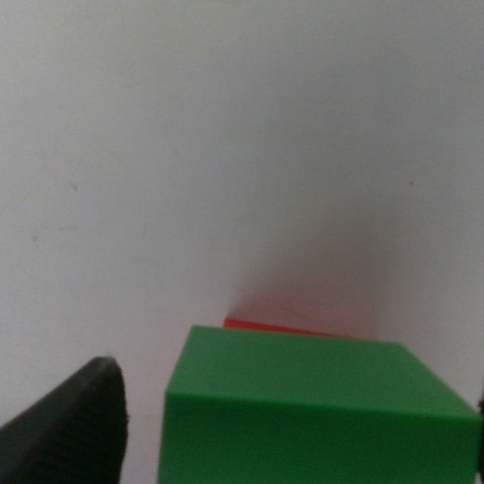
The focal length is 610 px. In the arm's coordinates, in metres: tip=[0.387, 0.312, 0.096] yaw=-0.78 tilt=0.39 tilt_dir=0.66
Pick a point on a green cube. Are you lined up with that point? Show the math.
Green cube: at (317, 412)
Going straight down, the gripper lands at: (297, 409)
Offset right in the image ≈ 0.001 m
Offset up in the image ≈ 0.005 m
Image right, in the arm's axes = (cos(yaw), sin(yaw)) = (cos(-0.78), sin(-0.78)) = (0.711, -0.703)
Image up, in the arm's axes = (-sin(yaw), cos(yaw)) = (0.703, 0.711)
Move = offset right × image right + offset up × image up = 0.001 × (0.711, -0.703) + 0.005 × (0.703, 0.711) = (0.004, 0.003) m
Target = tip + move = (0.387, 0.312) + (0.004, 0.003) = (0.391, 0.315) m
Distance to move = √(0.004² + 0.003²) = 0.005 m
Lined up (within 0.02 m)? 0.005 < 0.02, so yes
